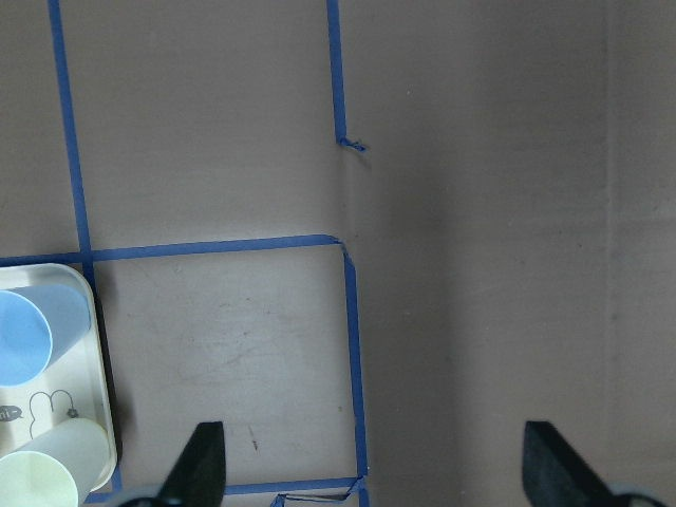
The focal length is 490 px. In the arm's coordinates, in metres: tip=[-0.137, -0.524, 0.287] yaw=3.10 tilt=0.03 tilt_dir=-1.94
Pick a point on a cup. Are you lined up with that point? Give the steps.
Cup: at (43, 317)
Going straight down, the gripper lands at: (353, 292)
Gap right in the picture ≈ -0.238 m
Gap up in the picture ≈ -0.001 m
Picture right, in the arm's axes = (cos(yaw), sin(yaw)) = (cos(3.10), sin(3.10)) = (-0.999, 0.042)
Picture up, in the arm's axes = (-sin(yaw), cos(yaw)) = (-0.042, -0.999)
Move = gap right * picture right + gap up * picture up = -0.238 * (-0.999, 0.042) + (-0.001) * (-0.042, -0.999) = (0.238, -0.009) m
Target = tip + move = (-0.137, -0.524) + (0.238, -0.009) = (0.101, -0.533) m
Length of the move = sqrt(0.238^2 + (-0.009)^2) = 0.238 m
Lined up (within 0.02 m)? 0.238 >= 0.02, so no
